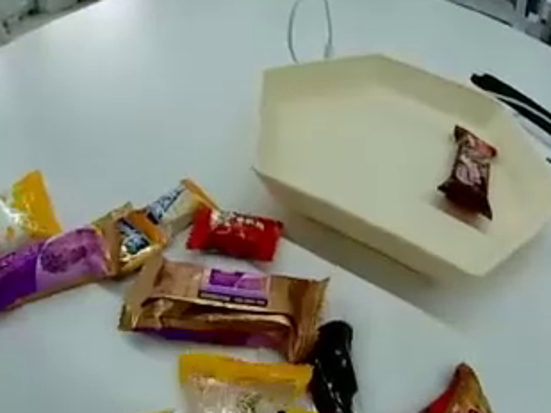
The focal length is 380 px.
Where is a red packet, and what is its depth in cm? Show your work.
Position in the image: (236, 232)
Endpoints: (192, 227), (278, 242)
Apparent size = sqrt((278 - 192)^2 + (242 - 227)^2) = 87 px
Physical size ≈ 4.2 cm
Depth = focal length * physical size / apparent size = 380 * 4.2 / 87 = 18.3 cm
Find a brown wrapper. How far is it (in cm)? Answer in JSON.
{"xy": [223, 305], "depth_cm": 14.4}
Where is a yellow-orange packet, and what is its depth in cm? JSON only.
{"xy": [2, 223], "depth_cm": 18.4}
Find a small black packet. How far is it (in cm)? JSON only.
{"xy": [334, 371], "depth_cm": 13.4}
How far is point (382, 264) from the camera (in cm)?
17.8
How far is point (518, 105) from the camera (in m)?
0.269
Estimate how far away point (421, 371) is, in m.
0.140
